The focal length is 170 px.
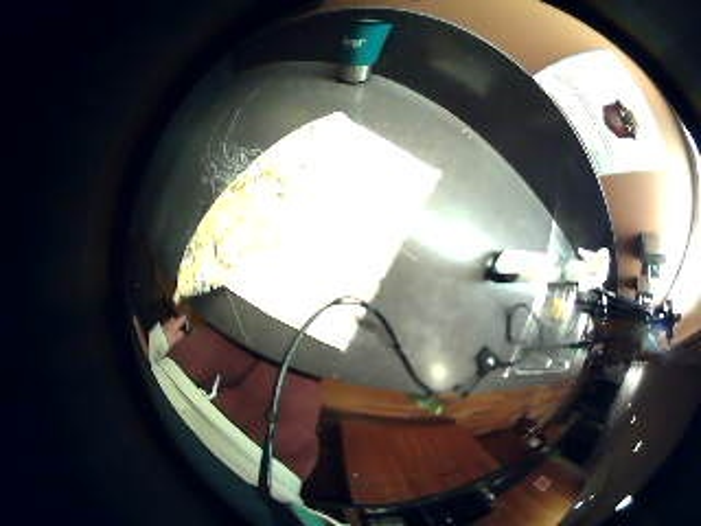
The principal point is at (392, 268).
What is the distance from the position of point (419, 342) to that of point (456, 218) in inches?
10.45

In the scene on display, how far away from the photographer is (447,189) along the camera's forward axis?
0.322 m

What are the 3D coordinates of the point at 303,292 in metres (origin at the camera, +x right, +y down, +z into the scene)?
(-0.133, 0.036, 0.230)

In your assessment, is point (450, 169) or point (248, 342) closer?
point (248, 342)

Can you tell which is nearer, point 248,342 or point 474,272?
point 248,342

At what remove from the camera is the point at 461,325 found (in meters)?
0.330

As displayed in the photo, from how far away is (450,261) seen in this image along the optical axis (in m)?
0.323

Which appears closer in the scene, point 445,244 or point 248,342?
point 248,342

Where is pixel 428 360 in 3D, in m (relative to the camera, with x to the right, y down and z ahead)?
(0.074, 0.189, 0.309)

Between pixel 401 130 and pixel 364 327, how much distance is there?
42.1 centimetres

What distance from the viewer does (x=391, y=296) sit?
29.8 cm

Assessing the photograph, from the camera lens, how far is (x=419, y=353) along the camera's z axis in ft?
1.000

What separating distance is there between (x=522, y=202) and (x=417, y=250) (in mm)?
368

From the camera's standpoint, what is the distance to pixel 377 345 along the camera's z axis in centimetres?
27.8

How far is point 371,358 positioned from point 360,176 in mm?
328

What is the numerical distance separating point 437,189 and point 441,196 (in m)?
0.017

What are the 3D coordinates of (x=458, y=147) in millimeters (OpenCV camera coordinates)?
(164, -298, 330)

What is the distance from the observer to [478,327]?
1.120ft

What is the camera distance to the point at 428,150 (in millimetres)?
314

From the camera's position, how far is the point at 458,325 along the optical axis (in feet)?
1.077

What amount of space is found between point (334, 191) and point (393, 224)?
4.61 inches
